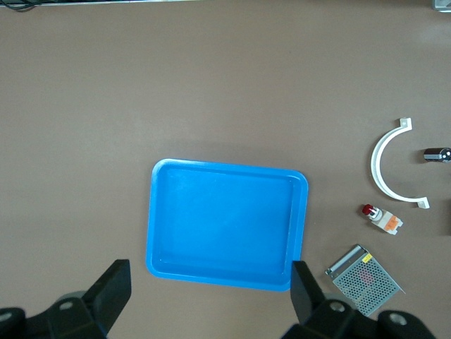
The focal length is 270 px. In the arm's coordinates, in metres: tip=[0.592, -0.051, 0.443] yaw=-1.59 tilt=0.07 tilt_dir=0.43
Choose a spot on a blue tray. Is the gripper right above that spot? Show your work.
Blue tray: at (226, 222)
Where the gripper would land: (229, 195)
Gap right in the picture ~ -0.008 m
Gap up in the picture ~ -0.061 m
Picture right, in the arm's axes = (cos(yaw), sin(yaw)) = (cos(-1.59), sin(-1.59)) = (-0.019, -1.000)
Picture up, in the arm's axes = (-sin(yaw), cos(yaw)) = (1.000, -0.019)
Move = gap right * picture right + gap up * picture up = -0.008 * (-0.019, -1.000) + (-0.061) * (1.000, -0.019) = (-0.061, 0.009) m
Goal = tip + move = (0.592, -0.051) + (-0.061, 0.009) = (0.531, -0.042) m
Length of the move = sqrt((-0.061)**2 + 0.009**2) = 0.062 m
Lined up (within 0.02 m)? 0.062 >= 0.02, so no
